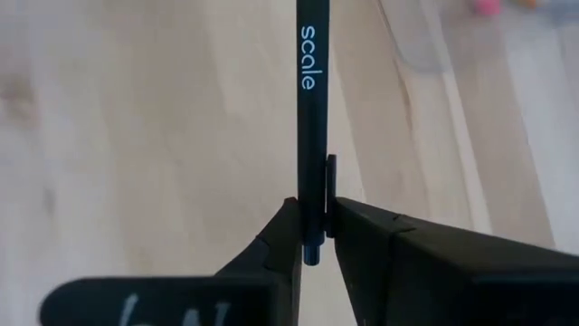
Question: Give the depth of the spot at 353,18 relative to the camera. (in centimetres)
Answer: 24.1 cm

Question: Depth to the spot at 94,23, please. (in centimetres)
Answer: 23.2 cm

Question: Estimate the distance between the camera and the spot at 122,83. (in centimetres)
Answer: 23.0 cm

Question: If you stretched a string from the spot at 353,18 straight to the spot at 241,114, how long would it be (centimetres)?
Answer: 12.2 cm

